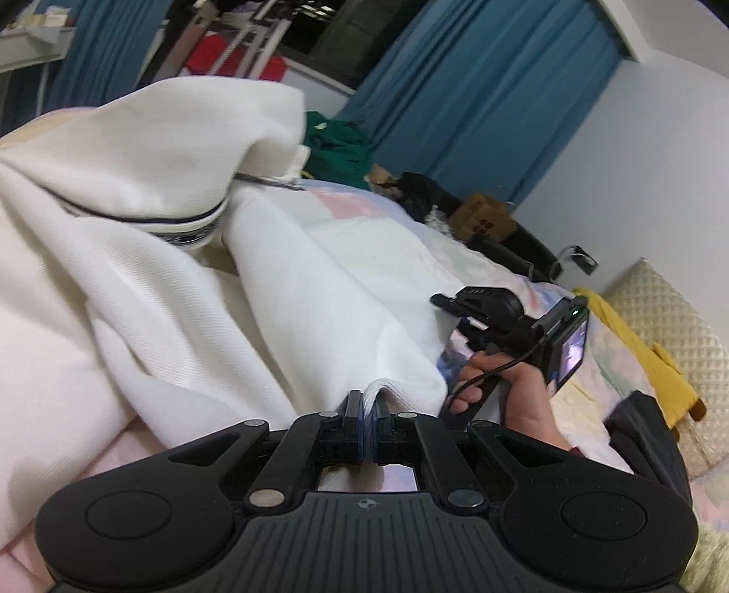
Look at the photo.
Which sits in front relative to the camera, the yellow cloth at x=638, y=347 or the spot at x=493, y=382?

the spot at x=493, y=382

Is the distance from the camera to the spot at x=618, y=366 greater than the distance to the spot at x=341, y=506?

yep

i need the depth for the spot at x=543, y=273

6 ft

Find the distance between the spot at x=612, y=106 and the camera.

5 ft

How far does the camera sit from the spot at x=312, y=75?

5 ft

